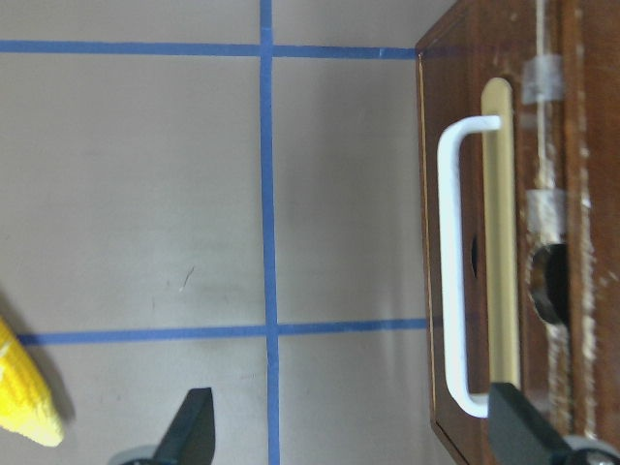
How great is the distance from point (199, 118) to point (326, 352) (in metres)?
0.23

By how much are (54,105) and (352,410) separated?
368mm

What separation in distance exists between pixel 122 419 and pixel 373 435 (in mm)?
226

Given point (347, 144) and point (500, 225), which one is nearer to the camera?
point (500, 225)

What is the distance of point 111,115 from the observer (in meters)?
0.37

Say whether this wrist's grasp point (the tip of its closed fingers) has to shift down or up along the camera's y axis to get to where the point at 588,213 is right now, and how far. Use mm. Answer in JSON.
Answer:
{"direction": "up", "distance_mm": 66}

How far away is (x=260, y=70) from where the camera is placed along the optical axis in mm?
383

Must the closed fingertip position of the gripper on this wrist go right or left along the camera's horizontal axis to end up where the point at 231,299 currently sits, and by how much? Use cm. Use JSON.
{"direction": "left", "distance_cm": 8.4}

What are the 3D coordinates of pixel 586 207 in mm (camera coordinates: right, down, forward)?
(118, -11, 193)

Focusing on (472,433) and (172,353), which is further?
(172,353)

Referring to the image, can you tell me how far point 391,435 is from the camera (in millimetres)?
419

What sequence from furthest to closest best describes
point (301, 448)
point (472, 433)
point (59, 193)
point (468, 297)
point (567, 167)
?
point (301, 448)
point (59, 193)
point (472, 433)
point (468, 297)
point (567, 167)

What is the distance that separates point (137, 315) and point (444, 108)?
30.5 cm

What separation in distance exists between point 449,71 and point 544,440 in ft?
0.91

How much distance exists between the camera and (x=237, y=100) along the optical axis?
38.3cm

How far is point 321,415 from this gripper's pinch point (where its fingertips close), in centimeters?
27.2

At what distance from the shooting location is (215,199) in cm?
38.7

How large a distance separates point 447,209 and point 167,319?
10.26 inches

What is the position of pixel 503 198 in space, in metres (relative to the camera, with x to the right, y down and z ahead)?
(0.102, -0.019, 0.241)

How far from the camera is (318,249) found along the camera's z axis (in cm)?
39.9

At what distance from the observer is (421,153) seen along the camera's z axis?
0.40 meters

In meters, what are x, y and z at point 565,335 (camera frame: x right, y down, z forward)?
(0.118, 0.047, 0.210)

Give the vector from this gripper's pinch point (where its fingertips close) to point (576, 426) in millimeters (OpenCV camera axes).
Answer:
(110, 32, 47)

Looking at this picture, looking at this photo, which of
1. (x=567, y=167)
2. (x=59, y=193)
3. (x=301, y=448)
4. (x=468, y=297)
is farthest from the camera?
(x=301, y=448)

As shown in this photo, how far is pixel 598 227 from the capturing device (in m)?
0.19

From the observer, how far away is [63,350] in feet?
1.26

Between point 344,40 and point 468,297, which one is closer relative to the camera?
point 468,297
